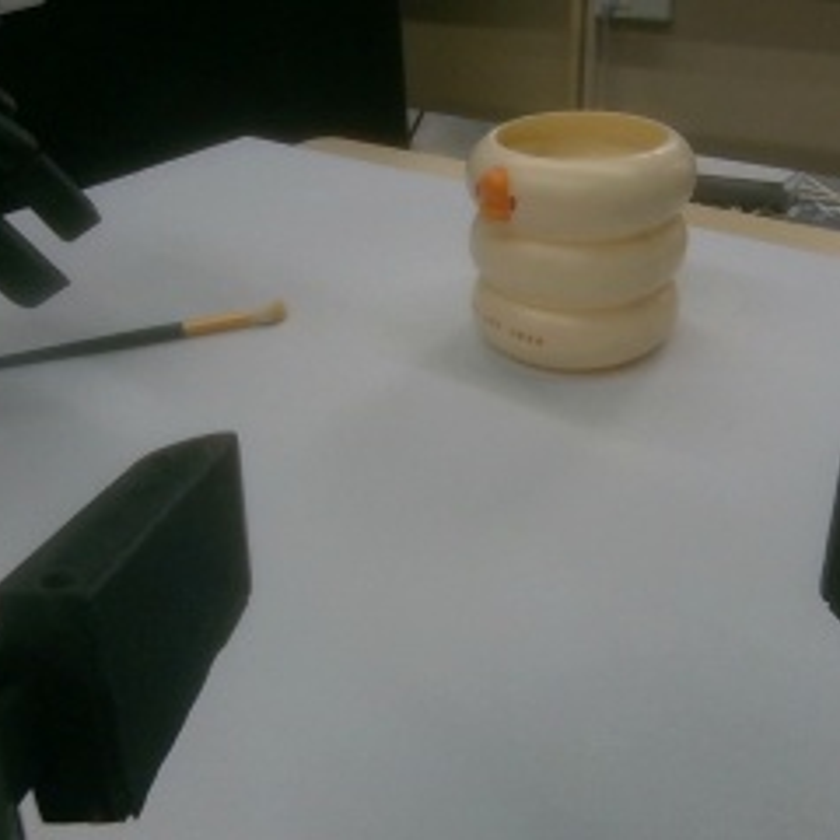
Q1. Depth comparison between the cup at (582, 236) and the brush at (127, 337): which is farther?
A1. The brush is more distant.

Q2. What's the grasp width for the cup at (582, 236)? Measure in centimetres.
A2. About 9.5 centimetres across.

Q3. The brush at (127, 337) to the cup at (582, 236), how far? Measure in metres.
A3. Best guess: 0.251 metres.

